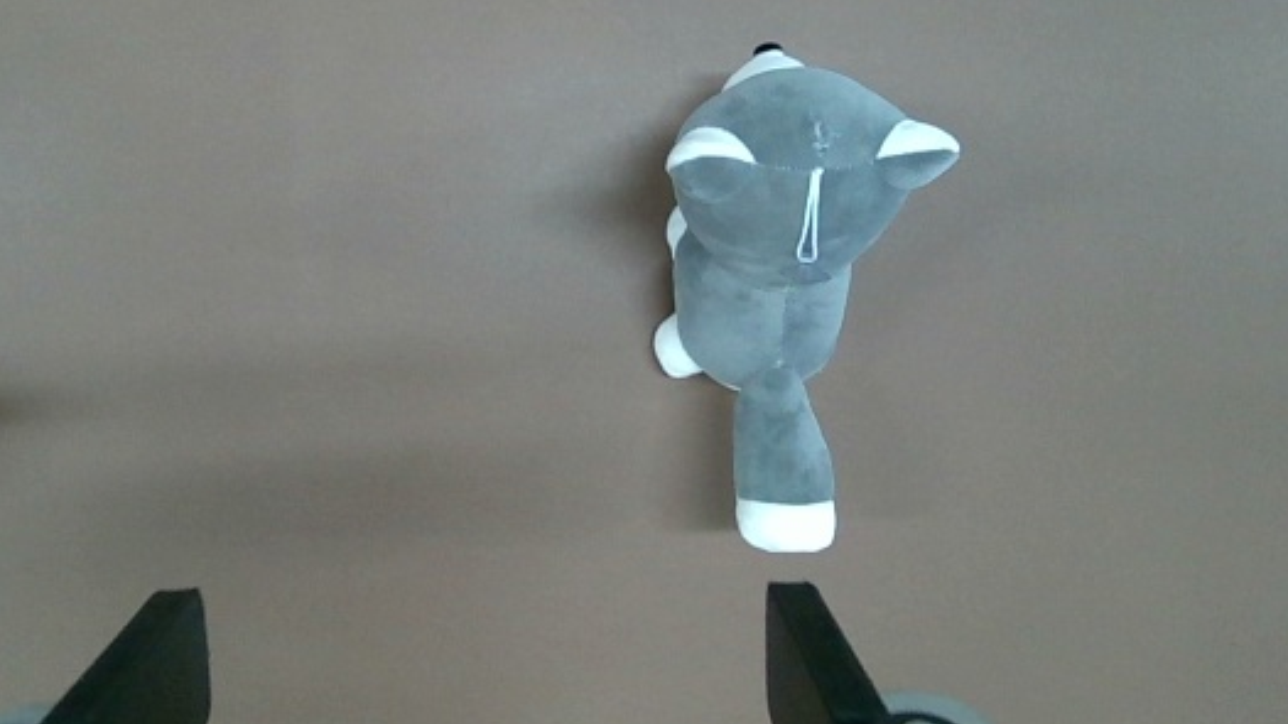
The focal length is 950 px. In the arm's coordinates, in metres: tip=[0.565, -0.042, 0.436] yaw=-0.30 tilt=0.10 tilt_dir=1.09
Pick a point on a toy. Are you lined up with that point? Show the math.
Toy: at (793, 168)
Spot straight below the gripper: (515, 338)
Error right in the picture ≈ 0.134 m
Error up in the picture ≈ 0.094 m
Picture right, in the arm's axes = (cos(yaw), sin(yaw)) = (cos(-0.30), sin(-0.30)) = (0.955, -0.296)
Picture up, in the arm's axes = (-sin(yaw), cos(yaw)) = (0.296, 0.955)
Move = error right · picture right + error up · picture up = 0.134 · (0.955, -0.296) + 0.094 · (0.296, 0.955) = (0.156, 0.050) m
Target = tip + move = (0.565, -0.042) + (0.156, 0.050) = (0.721, 0.008) m
Distance to move = √(0.156² + 0.050²) = 0.164 m
Lined up (within 0.02 m)? 0.164 ≥ 0.02, so no
